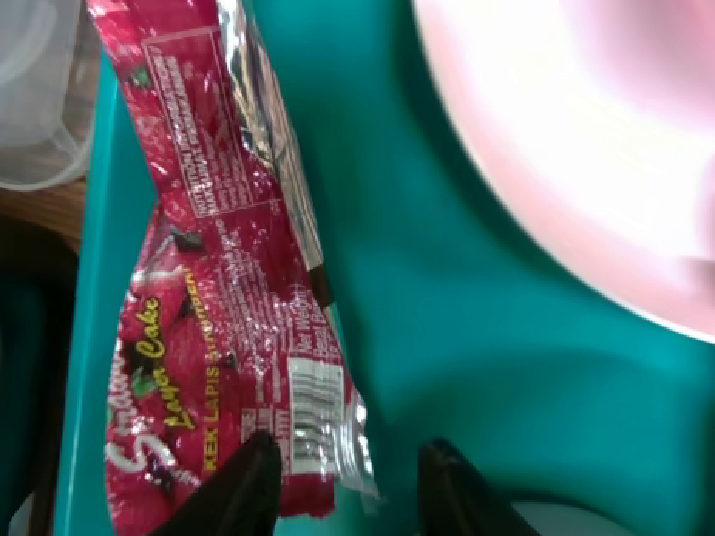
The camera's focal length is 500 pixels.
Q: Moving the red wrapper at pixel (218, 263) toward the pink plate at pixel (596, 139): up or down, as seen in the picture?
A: Up
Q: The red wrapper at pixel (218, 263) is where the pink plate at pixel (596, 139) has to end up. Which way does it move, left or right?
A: Left
